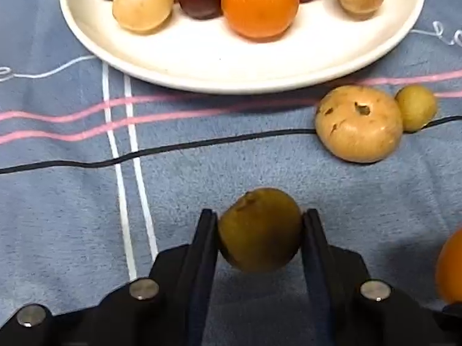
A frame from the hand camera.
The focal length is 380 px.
Does sliding the white plate @ [194, 56] across to the small brownish-yellow fruit @ [258, 230] bring it closer to the camera or take it farther from the camera?
=> closer
Is the small brownish-yellow fruit @ [258, 230] over 6.1 centimetres across? True or false?
=> false
Relative to the photo, should the small brownish-yellow fruit @ [258, 230] be pushed down or up so it arrives at the white plate @ [194, 56]?
=> up
